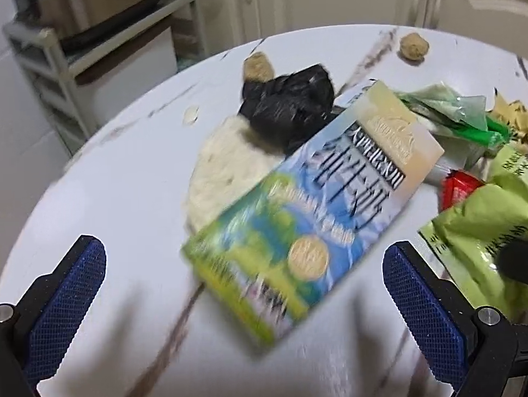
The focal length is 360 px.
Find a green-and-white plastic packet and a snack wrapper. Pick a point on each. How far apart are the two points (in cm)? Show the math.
Green-and-white plastic packet: at (521, 201), depth ≈ 13.4 cm
Snack wrapper: at (288, 241), depth ≈ 14.2 cm
Offset in the image plane ≈ 11.6 cm
Depth offset = 14.2 − 13.4 = 0.8 cm
Straight-line distance = √(offset in the image plane² + depth offset²) = √(11.6² + 0.8²) = 11.6 cm
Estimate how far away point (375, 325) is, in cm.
14.5
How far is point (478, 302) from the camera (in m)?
0.136
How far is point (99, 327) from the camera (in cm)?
15.8
